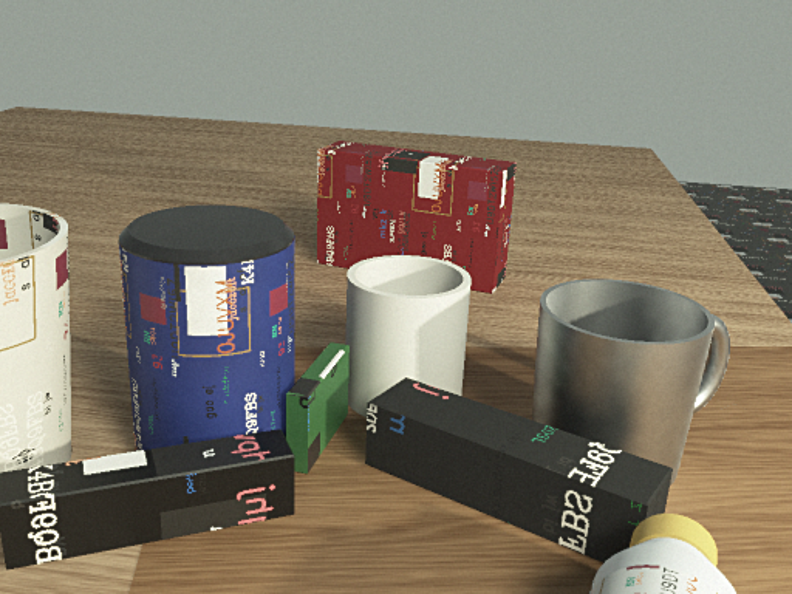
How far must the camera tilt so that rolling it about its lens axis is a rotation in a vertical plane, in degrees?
About 22 degrees

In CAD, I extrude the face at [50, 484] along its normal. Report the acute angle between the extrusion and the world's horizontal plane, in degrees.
About 90 degrees

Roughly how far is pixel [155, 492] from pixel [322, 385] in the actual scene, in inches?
About 4 inches

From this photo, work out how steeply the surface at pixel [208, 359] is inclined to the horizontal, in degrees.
About 90 degrees

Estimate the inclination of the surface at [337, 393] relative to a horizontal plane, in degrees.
About 90 degrees

